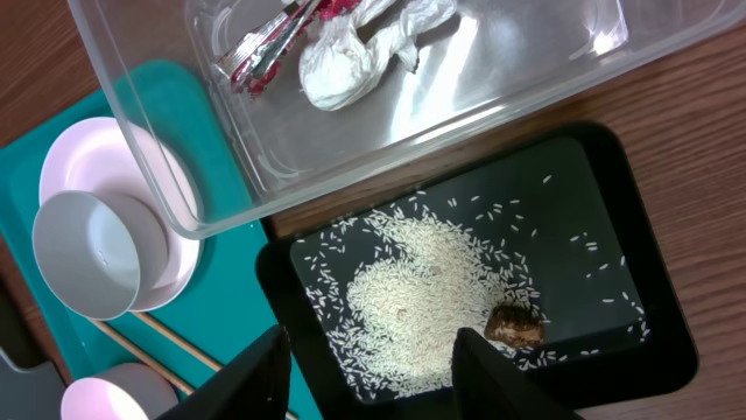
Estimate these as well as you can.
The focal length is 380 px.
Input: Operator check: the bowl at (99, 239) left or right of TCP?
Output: The answer is left.
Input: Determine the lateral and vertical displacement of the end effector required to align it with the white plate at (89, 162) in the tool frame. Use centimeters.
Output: You'd move 27.9cm to the left and 4.1cm down.
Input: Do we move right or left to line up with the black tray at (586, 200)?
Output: That's right.
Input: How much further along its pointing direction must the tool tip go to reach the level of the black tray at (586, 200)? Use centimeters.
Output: The black tray at (586, 200): 17.4cm.
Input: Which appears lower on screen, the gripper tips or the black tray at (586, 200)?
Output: In the image, the gripper tips appear lower than the black tray at (586, 200).
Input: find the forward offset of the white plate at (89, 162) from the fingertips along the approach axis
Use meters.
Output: The white plate at (89, 162): 0.281m.
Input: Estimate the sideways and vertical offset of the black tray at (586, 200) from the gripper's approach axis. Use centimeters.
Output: Move 15.2cm to the right and 3.4cm down.
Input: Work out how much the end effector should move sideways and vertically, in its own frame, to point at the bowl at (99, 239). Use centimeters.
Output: Move 27.9cm to the left and 11.7cm down.
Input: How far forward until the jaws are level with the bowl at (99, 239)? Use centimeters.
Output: Roughly 26.2cm ahead of the tips.
